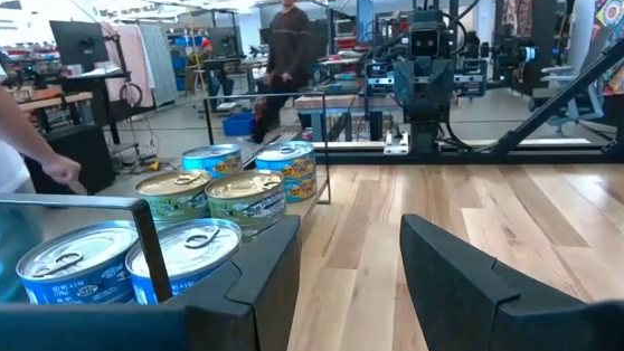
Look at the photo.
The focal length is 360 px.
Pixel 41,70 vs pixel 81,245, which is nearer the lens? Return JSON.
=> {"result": "pixel 81,245"}
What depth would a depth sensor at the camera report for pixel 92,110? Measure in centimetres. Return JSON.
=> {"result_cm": 381}
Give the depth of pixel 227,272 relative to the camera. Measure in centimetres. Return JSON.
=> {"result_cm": 7}
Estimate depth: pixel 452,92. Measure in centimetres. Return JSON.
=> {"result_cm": 54}
